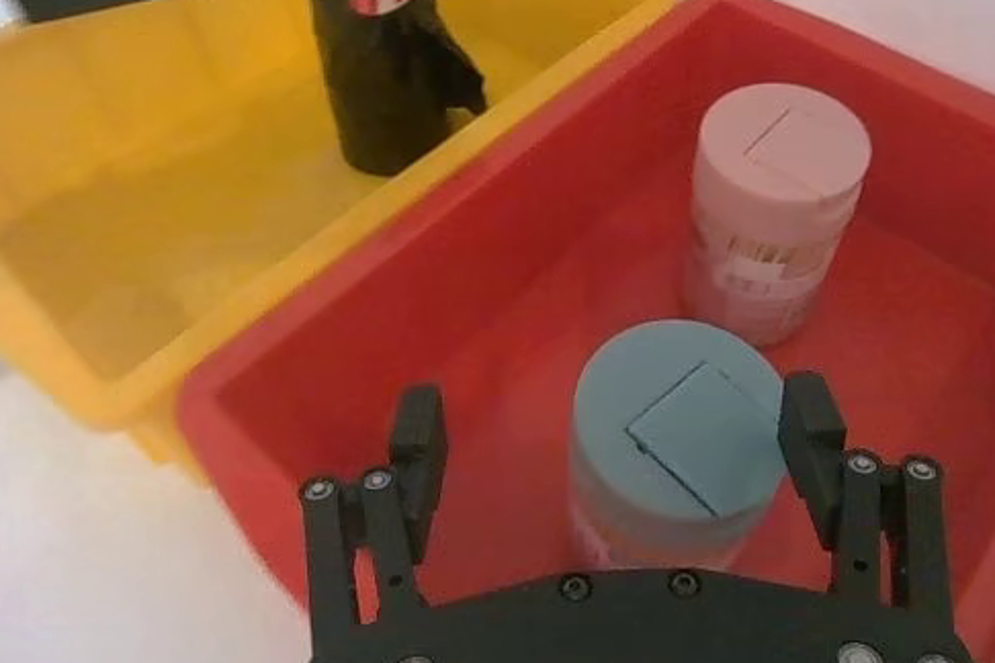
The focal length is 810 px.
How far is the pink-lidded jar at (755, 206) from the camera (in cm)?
23.7
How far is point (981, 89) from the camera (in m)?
0.278
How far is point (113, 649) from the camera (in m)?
0.225
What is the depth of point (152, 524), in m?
0.245
